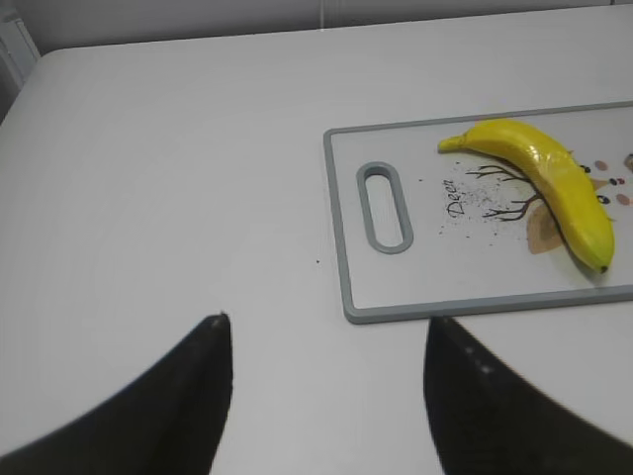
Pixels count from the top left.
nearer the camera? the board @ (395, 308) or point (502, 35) board @ (395, 308)
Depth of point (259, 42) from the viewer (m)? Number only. 0.640
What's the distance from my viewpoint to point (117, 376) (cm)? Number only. 36.0
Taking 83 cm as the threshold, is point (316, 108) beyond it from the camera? no
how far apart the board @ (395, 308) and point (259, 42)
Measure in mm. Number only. 424
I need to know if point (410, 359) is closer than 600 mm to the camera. yes
